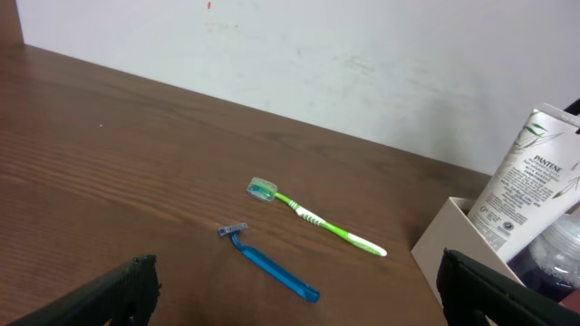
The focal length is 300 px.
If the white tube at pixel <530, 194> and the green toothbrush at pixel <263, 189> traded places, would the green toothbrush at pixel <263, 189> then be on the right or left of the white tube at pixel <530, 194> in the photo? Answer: right
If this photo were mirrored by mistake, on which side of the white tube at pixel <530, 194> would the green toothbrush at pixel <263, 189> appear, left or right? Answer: right
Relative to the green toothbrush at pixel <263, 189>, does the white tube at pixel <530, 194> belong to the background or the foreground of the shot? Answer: the foreground
